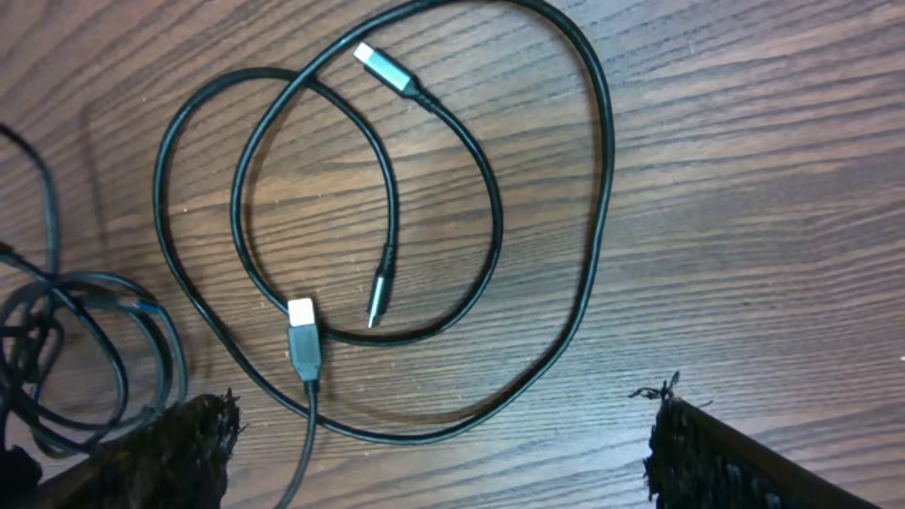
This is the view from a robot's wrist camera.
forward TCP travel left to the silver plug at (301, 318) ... 13.2 centimetres.
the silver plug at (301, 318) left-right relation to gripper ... Left.
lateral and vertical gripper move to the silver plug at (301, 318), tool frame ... Left: 7.8 centimetres, down: 6.1 centimetres.
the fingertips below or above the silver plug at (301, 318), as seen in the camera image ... Below.
